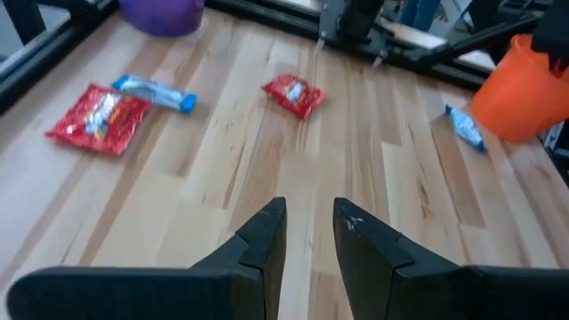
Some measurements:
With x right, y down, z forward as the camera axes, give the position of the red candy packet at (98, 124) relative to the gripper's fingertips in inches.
(-7.8, -2.2, 6.9)
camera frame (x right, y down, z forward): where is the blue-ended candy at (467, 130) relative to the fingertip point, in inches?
(10.5, -2.7, 13.0)
